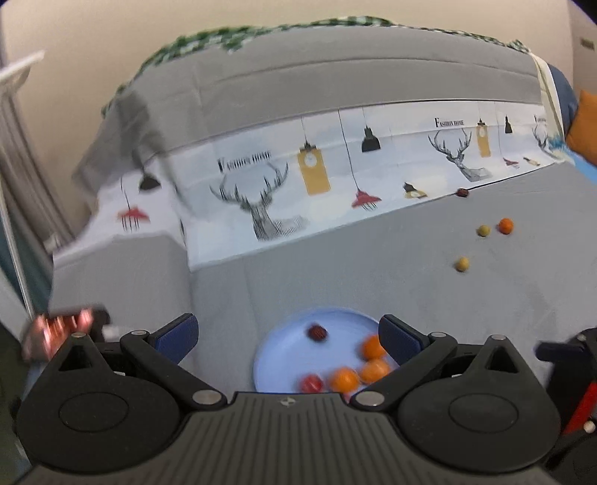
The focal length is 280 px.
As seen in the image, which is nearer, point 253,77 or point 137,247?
point 137,247

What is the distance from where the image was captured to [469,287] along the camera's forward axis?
416mm

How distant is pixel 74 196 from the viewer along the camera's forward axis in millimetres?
731

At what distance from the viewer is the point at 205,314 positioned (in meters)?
0.461

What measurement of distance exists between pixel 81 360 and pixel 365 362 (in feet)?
1.153

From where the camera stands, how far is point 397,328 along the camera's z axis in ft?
0.385

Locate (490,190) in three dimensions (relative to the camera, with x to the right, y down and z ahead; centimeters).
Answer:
(56.2, -16.5, 61.7)

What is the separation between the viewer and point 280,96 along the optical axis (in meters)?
0.574

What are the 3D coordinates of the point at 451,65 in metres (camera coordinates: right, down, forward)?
(0.489, -0.557, 0.599)

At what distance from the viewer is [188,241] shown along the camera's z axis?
0.599 meters

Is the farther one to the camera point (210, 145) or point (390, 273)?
point (210, 145)

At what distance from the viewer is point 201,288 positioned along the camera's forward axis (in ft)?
1.674

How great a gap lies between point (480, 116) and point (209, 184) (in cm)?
86.7

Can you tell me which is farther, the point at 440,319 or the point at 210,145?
the point at 210,145

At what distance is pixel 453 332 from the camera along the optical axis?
361 mm

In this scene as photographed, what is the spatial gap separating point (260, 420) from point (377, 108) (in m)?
0.739

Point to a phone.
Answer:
[56, 328]

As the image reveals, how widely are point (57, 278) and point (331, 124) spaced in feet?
2.177
